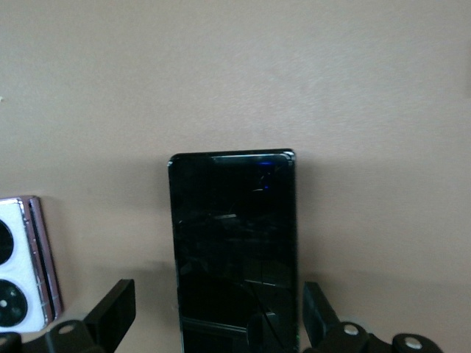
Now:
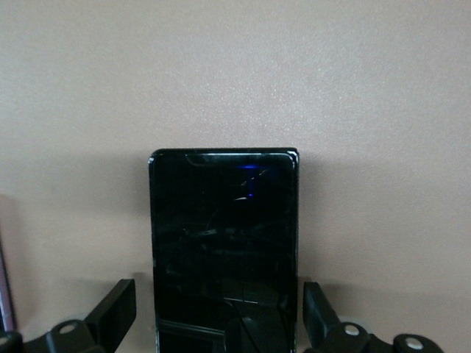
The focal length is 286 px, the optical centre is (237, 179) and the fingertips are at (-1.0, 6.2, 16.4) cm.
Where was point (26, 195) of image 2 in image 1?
[68, 197]
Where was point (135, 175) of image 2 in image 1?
[157, 176]
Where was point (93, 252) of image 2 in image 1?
[123, 243]
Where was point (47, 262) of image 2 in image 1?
[86, 252]
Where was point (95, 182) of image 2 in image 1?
[123, 183]
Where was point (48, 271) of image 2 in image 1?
[87, 260]
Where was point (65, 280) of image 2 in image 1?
[101, 267]
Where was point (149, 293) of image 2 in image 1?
[171, 278]
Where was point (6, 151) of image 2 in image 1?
[51, 160]
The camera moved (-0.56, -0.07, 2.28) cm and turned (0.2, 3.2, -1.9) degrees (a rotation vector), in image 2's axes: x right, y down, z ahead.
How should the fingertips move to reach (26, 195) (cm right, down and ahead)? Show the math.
In image 1: (68, 197)
Lens distortion: small
Without the rotation = (68, 197) rotated by (-0.2, -3.2, 1.9) degrees = (45, 193)
Disparity in x = 45 - 26 = 19 px
Pixels from centre = 45 - 237 = -192 px
Depth = (focal length * move right - pixels from centre * move ahead) / disparity = (286 * (-0.56) - (-192) * 2.28) / 19 = (-160.16 - (-437.76)) / 19 = 277.6 / 19 = 14.6 cm
Right of the camera = (x - centre x) * depth / focal length = (26 - 237) * 14.6 / 286 = -10.8 cm
Down from the camera = (y - centre y) * depth / focal length = (195 - 179) * 14.6 / 286 = 0.8 cm
Offset = (right, down, depth) - fingertips = (-10.8, 0.8, 14.6) - (-1.0, 6.2, 16.4) = (-9.8, -5.4, -1.8) cm
Between the fingers? no
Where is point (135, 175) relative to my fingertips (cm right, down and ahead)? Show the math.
In image 1: (157, 176)
Lens distortion: small
Without the rotation = (157, 176) rotated by (-0.2, -3.2, 1.9) degrees = (140, 174)
Disparity in x = 140 - 135 = 5 px, too small to triangulate
Estimated depth ≈ 14.5 cm
Right of the camera = (x - centre x) * depth / focal length = (135 - 237) * 14.5 / 286 = -5.2 cm
Down from the camera = (y - centre y) * depth / focal length = (175 - 179) * 14.5 / 286 = -0.2 cm
Offset = (right, down, depth) - fingertips = (-5.2, -0.2, 14.5) - (-1.0, 6.2, 16.4) = (-4.2, -6.4, -1.9) cm
Between the fingers? no
